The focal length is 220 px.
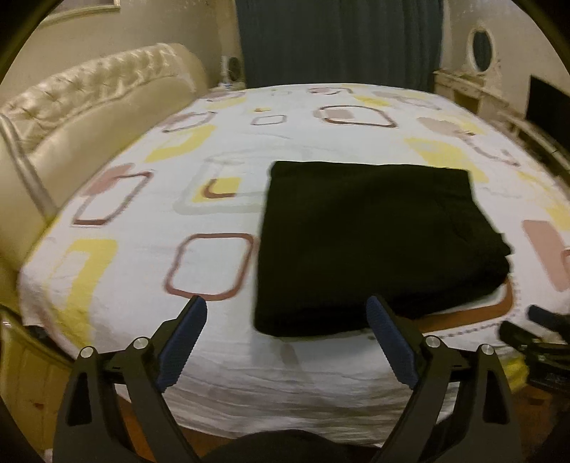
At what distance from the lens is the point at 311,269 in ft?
0.552

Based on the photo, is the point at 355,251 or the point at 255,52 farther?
the point at 255,52

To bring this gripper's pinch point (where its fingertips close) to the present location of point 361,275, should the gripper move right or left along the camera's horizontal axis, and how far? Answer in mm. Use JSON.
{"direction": "right", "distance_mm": 57}

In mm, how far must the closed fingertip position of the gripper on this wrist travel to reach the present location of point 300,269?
43

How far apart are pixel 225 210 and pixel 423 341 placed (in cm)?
30.5

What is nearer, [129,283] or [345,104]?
[129,283]

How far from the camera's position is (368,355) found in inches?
6.43

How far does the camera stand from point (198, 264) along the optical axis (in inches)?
9.88

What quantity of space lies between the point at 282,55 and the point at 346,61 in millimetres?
794

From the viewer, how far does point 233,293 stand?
0.718 feet

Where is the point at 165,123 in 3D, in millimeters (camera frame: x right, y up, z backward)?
(-610, 576, -864)

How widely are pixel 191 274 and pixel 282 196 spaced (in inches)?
5.57

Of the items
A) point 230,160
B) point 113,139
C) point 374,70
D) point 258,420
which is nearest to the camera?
point 258,420

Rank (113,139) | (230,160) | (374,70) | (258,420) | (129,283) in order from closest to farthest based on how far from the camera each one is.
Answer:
(258,420) → (129,283) → (230,160) → (113,139) → (374,70)

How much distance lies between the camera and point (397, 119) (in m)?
0.594

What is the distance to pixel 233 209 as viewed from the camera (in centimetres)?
31.8

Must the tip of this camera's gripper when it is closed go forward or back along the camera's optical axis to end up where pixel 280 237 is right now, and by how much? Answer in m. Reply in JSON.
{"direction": "forward", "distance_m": 0.067}

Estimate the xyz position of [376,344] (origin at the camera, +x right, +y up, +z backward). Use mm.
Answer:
(80, -95, -168)

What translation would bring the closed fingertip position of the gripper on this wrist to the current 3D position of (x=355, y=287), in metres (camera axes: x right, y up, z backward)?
(0.050, -0.001, -0.023)

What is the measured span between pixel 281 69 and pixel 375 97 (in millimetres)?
2014

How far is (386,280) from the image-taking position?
0.154 metres

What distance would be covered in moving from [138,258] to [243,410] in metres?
0.249

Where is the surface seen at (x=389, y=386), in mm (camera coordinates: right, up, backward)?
(90, -131, -146)

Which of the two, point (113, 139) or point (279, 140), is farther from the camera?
point (113, 139)

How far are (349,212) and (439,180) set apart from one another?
0.155 metres

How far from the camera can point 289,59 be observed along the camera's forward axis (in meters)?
2.053

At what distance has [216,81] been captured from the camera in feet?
6.051
